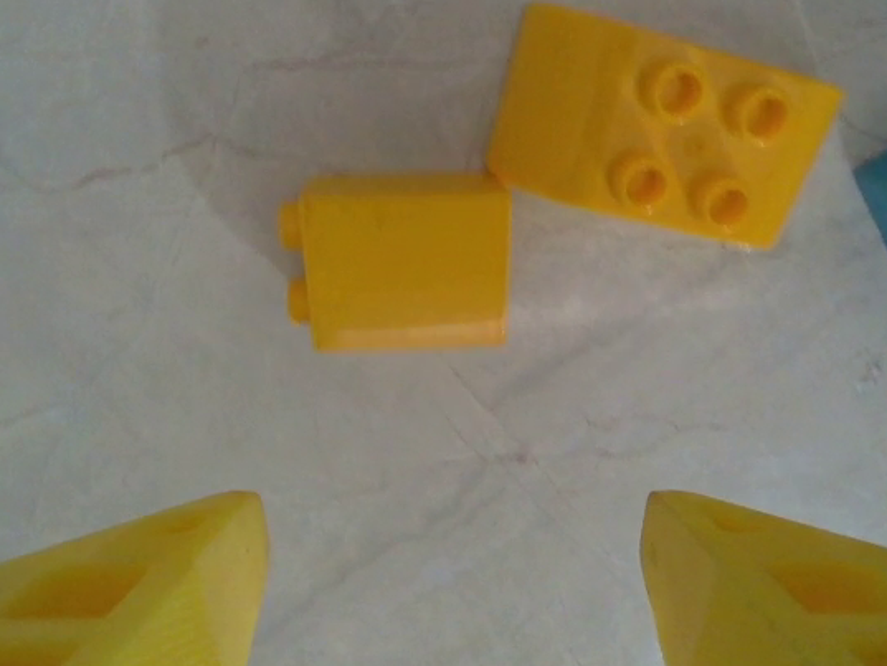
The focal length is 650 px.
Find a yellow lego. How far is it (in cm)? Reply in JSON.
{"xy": [630, 121], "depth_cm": 11.0}
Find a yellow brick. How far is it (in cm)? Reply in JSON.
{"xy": [405, 253], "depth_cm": 12.0}
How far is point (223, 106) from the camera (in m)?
0.122
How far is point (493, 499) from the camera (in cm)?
16.6
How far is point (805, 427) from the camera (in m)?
0.165
